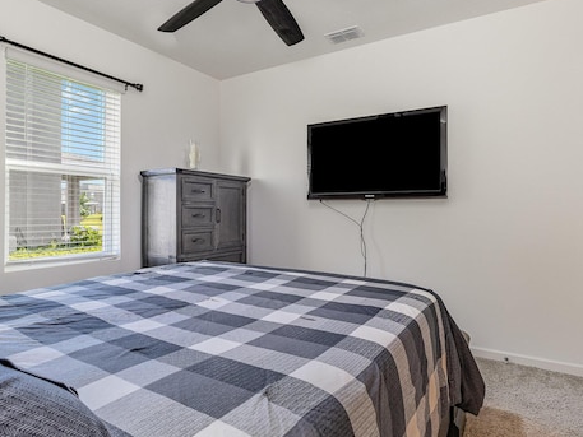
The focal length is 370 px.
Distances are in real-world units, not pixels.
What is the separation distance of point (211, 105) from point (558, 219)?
349 cm

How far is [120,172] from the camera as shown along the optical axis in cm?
324

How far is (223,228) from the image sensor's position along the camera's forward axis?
147 inches

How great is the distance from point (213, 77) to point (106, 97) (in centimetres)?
146

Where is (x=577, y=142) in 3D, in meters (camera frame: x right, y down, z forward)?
(2.01, -0.55, 2.81)

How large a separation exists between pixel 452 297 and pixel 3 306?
10.0 feet

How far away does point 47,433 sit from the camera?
1.39ft

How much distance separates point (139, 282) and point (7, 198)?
144 cm

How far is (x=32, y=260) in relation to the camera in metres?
2.63

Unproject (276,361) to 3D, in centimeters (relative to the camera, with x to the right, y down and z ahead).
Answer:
(-4, 37, 97)

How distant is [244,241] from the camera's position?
4.02 m

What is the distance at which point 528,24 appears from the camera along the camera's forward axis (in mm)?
2944

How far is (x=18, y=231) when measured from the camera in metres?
2.55

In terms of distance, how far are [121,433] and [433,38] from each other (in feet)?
11.7

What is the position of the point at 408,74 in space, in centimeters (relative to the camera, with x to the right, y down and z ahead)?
(102, -128, 336)

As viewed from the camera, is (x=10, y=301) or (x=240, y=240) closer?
(x=10, y=301)

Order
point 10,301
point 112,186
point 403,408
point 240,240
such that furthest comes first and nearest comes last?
point 240,240, point 112,186, point 10,301, point 403,408

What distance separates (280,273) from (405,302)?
2.75 feet

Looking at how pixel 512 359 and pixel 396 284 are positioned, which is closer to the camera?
pixel 396 284

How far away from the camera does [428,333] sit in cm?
144

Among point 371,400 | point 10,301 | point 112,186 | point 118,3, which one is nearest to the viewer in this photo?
point 371,400

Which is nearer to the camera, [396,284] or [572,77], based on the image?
[396,284]

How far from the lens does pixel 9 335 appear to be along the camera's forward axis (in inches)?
41.5
